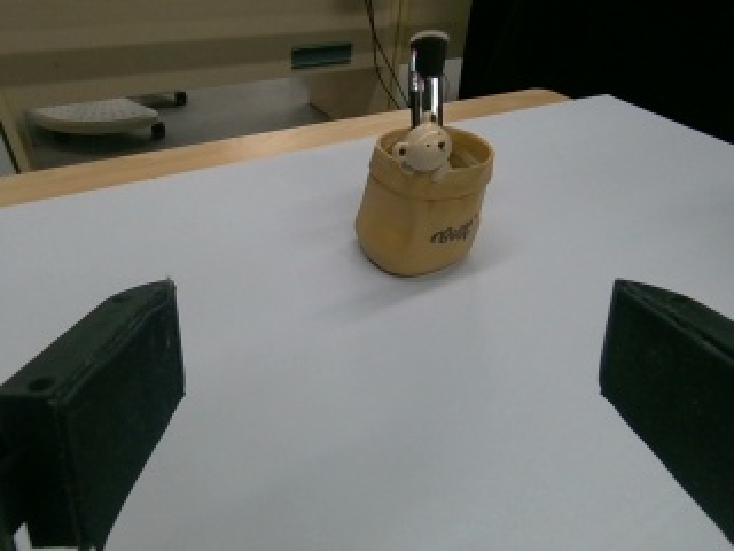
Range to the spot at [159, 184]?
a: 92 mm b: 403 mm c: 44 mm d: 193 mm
b
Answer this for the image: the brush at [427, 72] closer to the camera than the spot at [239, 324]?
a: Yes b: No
b
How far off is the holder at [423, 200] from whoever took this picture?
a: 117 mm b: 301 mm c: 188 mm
b
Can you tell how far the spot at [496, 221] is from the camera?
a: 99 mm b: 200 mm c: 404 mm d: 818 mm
c
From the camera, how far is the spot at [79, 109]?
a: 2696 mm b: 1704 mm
b
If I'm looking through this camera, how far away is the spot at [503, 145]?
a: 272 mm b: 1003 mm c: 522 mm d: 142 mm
c
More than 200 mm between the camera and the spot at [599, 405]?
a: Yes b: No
a
